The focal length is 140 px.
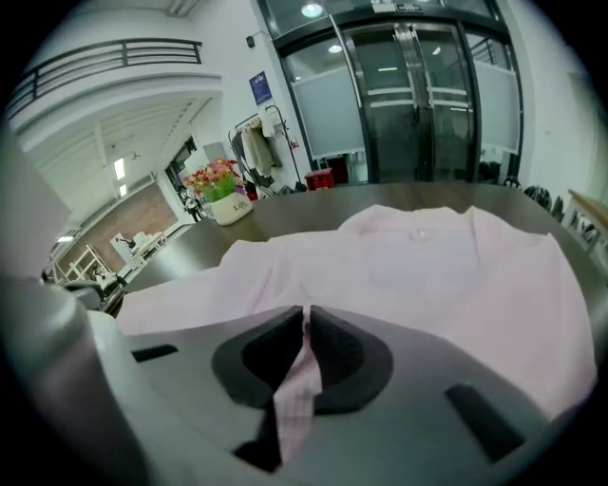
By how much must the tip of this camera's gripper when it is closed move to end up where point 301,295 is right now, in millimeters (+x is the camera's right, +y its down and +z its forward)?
(3, 6, 33)

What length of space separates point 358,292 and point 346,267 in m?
0.035

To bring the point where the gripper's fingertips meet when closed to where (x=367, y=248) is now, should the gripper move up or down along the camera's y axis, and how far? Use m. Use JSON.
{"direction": "up", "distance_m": 0.040}

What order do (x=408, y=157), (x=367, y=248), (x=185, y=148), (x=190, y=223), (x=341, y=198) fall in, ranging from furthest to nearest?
(x=190, y=223) → (x=185, y=148) → (x=408, y=157) → (x=341, y=198) → (x=367, y=248)

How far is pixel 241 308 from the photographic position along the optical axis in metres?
0.145

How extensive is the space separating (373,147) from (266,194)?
1.757 meters

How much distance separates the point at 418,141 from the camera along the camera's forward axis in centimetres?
143.1

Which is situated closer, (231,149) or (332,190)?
(332,190)

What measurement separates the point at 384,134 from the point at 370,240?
7.333 feet

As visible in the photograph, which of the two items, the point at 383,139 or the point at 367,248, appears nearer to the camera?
the point at 367,248

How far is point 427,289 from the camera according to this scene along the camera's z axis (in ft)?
0.346

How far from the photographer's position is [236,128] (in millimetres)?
1768

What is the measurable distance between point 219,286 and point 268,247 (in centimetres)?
9.2

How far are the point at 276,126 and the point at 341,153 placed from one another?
3.464 feet

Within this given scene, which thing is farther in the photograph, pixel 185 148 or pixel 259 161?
pixel 185 148

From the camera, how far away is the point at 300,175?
209.3 cm

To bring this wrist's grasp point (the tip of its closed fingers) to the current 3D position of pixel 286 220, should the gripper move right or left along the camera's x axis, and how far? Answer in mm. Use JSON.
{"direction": "left", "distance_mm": 36}

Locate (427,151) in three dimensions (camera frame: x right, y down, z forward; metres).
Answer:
(1.688, -1.196, 1.439)

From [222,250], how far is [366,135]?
7.315 feet

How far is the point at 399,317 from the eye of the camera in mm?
97

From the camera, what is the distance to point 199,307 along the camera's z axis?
16.7 centimetres

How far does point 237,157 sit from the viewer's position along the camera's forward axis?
185.3cm

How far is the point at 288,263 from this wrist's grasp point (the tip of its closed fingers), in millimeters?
77

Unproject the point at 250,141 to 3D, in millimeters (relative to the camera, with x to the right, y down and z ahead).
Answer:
(-727, -1258, 1605)

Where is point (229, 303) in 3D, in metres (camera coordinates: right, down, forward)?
(-0.094, 0.080, 0.154)

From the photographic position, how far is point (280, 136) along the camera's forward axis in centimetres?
184.8

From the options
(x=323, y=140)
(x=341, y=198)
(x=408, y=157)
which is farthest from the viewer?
(x=323, y=140)
